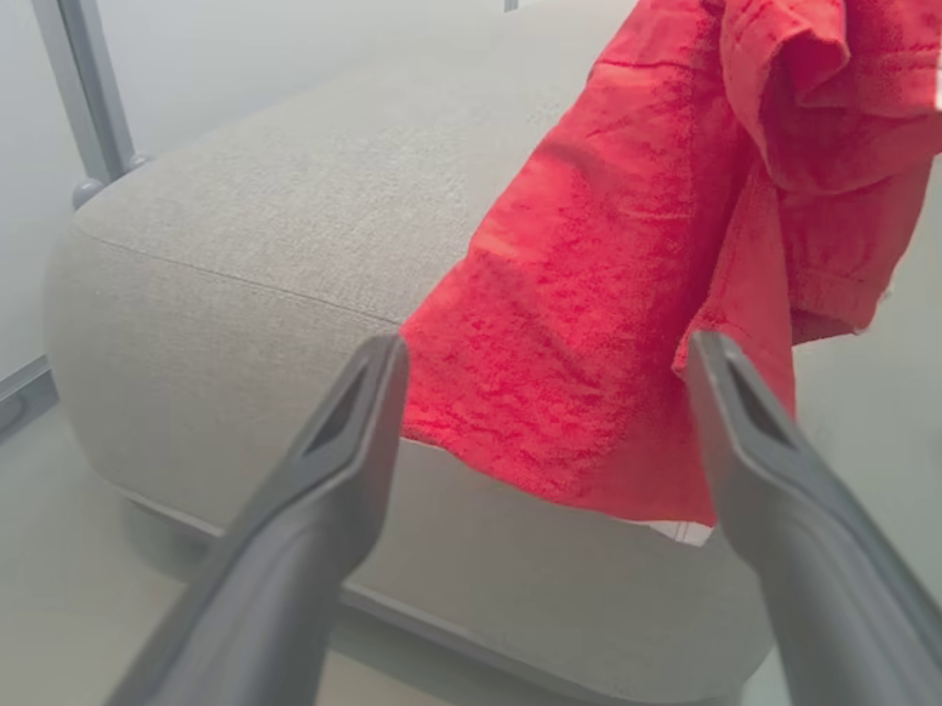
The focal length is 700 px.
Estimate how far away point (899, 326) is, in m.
0.962
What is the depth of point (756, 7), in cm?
16.2
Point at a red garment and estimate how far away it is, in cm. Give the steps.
Location: (708, 207)
Edge pixels: (602, 56), (896, 262)
Size in pixels = sqrt((896 - 602)^2 + (262 - 56)^2) = 359 px
True size: about 11.1 cm
Distance from the camera = focal length * true size / size in pixels = 700 * 11.1 / 359 = 21.6 cm
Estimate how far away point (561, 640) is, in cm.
41.0
